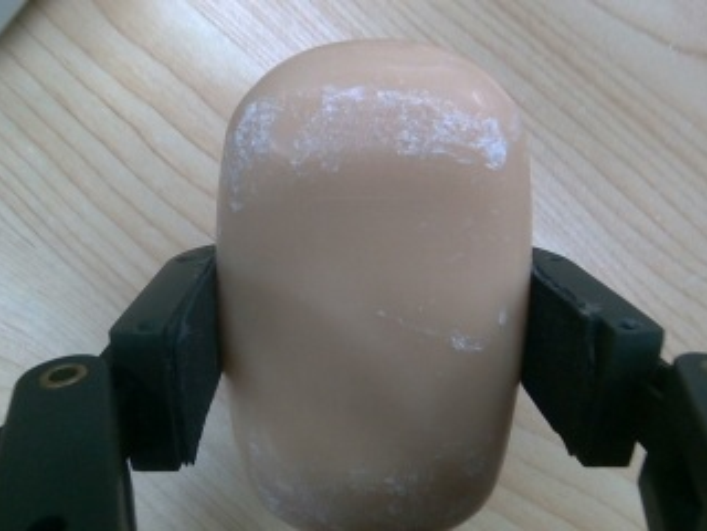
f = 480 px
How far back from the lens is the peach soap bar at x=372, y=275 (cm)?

7.6 cm

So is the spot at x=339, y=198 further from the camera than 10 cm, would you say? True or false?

False

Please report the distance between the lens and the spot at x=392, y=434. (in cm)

8.2 cm

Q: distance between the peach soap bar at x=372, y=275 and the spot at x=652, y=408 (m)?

0.045 m

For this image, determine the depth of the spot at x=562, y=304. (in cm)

7.9 cm

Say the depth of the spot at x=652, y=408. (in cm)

7.1 cm

